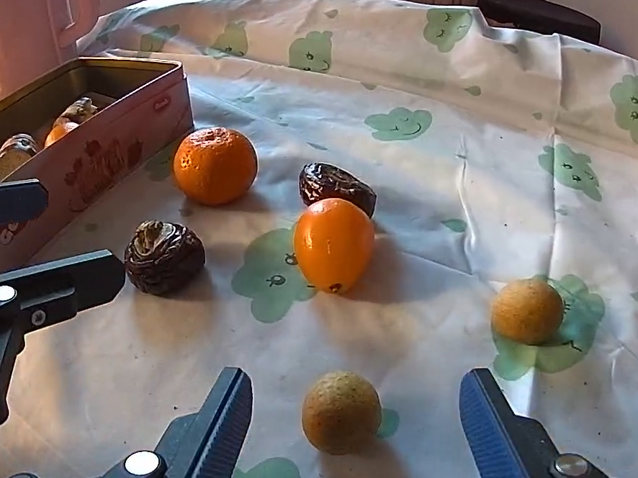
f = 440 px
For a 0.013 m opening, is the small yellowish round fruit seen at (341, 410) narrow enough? no
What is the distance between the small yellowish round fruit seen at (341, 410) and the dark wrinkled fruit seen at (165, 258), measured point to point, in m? 0.100 m
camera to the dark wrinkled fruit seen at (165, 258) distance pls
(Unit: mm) 174 mm
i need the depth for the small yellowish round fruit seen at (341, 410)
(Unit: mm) 127 mm
